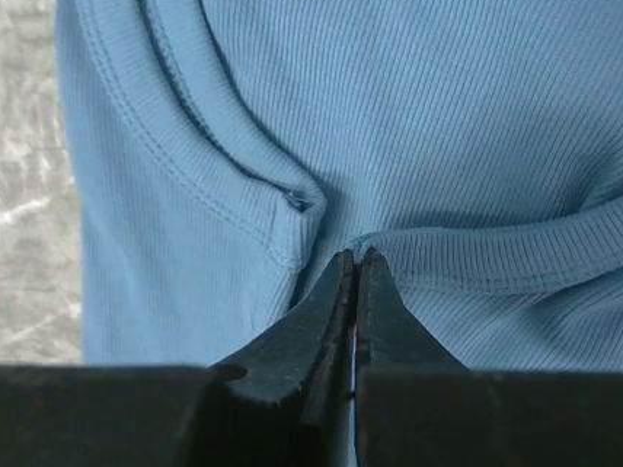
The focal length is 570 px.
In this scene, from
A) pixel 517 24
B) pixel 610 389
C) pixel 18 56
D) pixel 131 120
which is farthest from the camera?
pixel 18 56

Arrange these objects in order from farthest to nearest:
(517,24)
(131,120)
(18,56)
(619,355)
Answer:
(18,56) > (131,120) > (619,355) > (517,24)

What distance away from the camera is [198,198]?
0.609ft

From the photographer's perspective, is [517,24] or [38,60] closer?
[517,24]

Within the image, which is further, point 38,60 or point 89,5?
point 38,60

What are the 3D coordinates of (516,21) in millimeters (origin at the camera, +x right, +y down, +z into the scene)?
(51, -53, 134)

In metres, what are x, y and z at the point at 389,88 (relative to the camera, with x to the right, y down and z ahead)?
(0.021, -0.040, 0.153)

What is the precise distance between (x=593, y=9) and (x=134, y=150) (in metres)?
0.14

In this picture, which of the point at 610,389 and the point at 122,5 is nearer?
the point at 610,389

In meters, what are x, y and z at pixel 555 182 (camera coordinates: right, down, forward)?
(0.065, -0.014, 0.147)

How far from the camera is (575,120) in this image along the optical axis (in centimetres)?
13.7

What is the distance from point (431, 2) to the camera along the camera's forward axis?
0.14 meters

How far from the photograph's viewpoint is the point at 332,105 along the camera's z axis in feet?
0.53

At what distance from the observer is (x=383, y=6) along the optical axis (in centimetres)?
14.7

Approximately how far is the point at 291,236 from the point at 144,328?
80 mm

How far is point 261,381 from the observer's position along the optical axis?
73 millimetres

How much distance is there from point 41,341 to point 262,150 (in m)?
0.15

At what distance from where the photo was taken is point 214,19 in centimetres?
16.4

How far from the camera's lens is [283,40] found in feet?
0.52

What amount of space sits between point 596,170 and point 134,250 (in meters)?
0.15

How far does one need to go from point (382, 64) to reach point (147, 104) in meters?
0.07

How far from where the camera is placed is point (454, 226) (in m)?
0.16

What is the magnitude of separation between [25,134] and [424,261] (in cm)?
15.0
